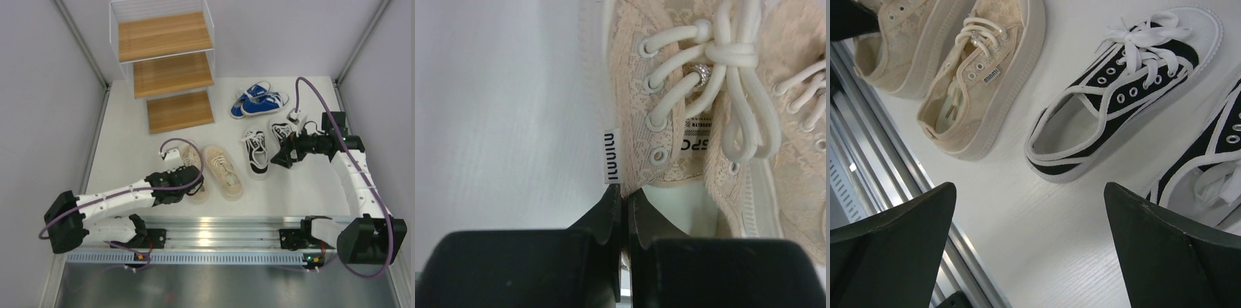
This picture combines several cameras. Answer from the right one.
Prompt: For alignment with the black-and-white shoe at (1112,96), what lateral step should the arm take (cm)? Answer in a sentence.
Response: The horizontal offset in the image from the tool tip to the black-and-white shoe at (1112,96) is 7.4cm to the right.

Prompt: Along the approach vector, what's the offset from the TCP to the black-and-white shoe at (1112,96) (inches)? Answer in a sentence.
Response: The gripper's remaining advance to be level with the black-and-white shoe at (1112,96) is 4.2in.

